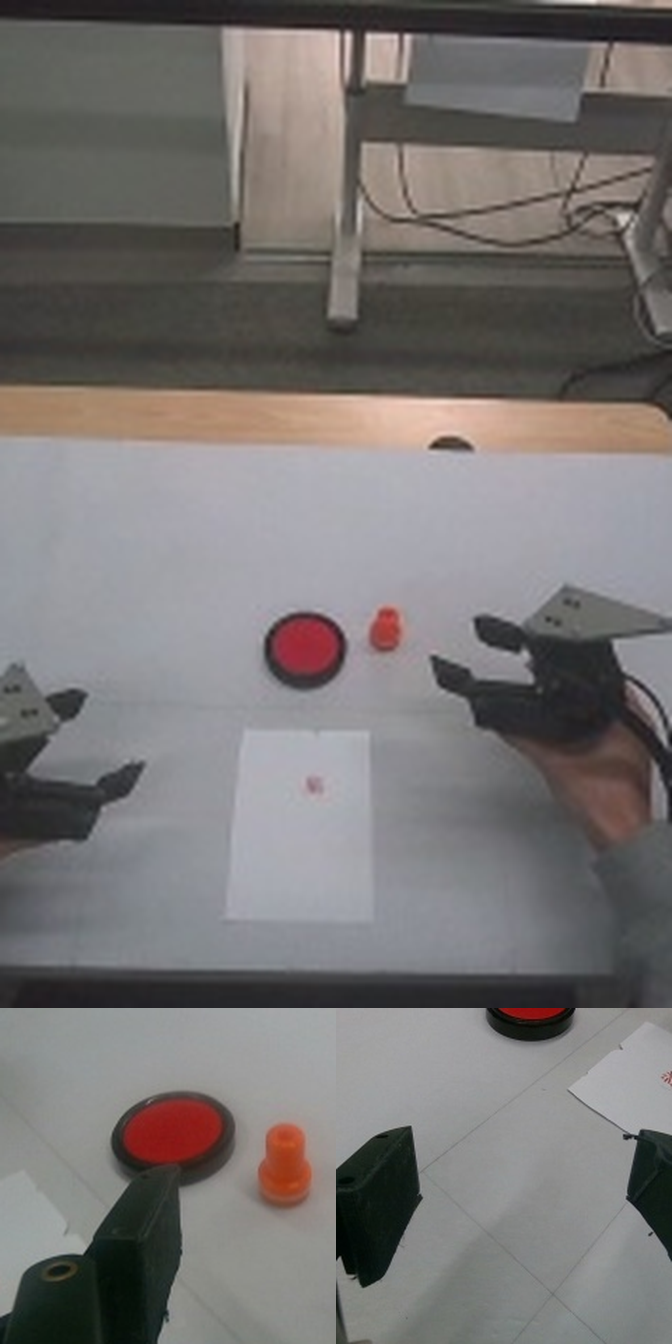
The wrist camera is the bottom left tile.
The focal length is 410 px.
depth of point column 128, row 1075
Answer: 11.9 inches
Check which of the little orange stamp at column 283, row 1166 and point column 228, row 1179 is farther from the camera.
Answer: point column 228, row 1179
Estimate how far from the lens point column 48, row 1246 is.
Answer: 8.2 inches
In this picture, how far from the camera is point column 202, row 1274?
Answer: 7.1 inches
Point column 228, row 1179 is how far from the little orange stamp at column 283, row 1166?
Answer: 1.6 inches
How far is point column 278, row 1010 beyond point column 128, row 1090 as seen from the camera?
Answer: 1.9 inches
